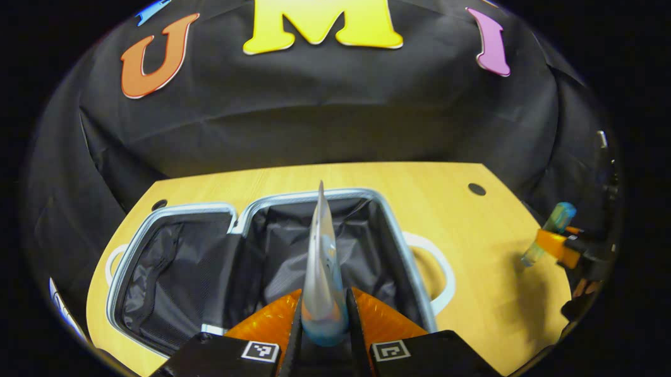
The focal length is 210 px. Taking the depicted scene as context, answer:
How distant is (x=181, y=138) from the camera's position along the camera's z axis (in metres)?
0.40

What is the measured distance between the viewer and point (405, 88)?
1.222 ft

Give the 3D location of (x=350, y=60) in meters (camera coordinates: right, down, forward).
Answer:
(0.033, -0.297, 0.329)

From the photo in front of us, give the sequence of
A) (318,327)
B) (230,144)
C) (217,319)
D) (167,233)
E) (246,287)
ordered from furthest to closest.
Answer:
1. (230,144)
2. (167,233)
3. (246,287)
4. (217,319)
5. (318,327)

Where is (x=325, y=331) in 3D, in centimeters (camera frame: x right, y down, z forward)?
(-0.5, 9.1, 8.5)

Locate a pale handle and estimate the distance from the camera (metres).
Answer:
(438, 272), 0.258 metres

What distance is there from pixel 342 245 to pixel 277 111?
33.9cm

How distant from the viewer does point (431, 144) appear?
18.75 inches

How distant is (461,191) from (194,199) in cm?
65.3

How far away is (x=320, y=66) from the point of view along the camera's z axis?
0.34 meters

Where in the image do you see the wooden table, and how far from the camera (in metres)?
(484, 292), 0.213 metres

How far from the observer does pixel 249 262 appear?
0.757 ft

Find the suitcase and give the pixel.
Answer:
(272, 204)

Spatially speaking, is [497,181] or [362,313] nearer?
[362,313]

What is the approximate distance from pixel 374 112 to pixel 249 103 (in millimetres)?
276

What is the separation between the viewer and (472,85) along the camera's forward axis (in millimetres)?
352

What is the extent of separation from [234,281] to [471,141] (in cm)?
64.0

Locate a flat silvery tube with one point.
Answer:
(321, 272)

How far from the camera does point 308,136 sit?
44.8 cm

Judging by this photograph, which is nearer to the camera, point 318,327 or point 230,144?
point 318,327

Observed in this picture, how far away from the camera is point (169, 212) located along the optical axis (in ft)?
0.90
